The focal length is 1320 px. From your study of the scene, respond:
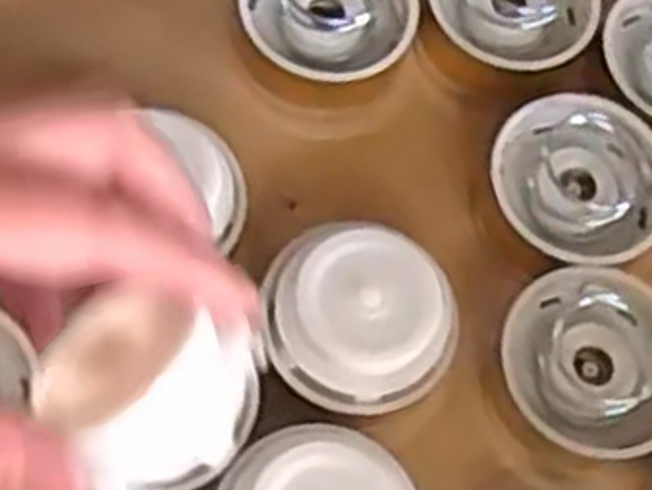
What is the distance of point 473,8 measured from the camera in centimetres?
51.4

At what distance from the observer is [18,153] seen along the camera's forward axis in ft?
1.014

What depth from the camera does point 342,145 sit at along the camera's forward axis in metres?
0.510

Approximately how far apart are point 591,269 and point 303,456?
12.8 cm

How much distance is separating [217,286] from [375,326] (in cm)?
11.9

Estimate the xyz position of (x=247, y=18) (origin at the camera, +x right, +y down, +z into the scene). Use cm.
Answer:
(-3.0, -8.8, 50.9)

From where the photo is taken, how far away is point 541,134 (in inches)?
19.44

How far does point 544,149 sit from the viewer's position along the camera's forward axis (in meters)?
0.492

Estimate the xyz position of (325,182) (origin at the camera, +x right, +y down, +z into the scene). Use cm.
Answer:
(0.0, -2.4, 50.6)

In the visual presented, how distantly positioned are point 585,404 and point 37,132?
8.98 inches

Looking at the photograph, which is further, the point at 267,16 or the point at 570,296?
the point at 267,16

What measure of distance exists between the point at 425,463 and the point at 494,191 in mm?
104

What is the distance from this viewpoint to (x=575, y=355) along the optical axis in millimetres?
466

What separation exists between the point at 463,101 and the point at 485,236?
2.17 inches

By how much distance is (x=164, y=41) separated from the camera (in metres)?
0.520

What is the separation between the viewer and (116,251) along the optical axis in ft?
1.004

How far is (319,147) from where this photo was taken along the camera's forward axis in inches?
20.04

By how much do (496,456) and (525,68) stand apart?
5.64 inches

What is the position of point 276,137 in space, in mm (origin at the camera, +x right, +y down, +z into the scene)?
(-19, -41, 509)
